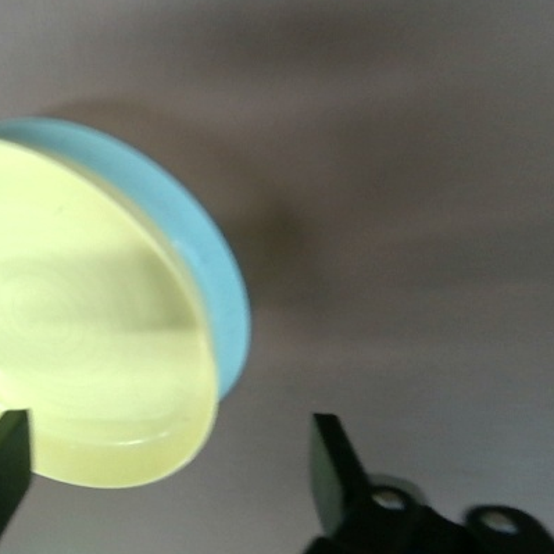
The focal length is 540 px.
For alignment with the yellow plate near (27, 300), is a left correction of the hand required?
Yes.
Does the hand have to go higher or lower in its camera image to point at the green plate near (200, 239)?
Up.
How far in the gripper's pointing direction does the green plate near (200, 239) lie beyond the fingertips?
2 inches.
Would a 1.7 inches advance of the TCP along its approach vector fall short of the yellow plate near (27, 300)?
Yes.
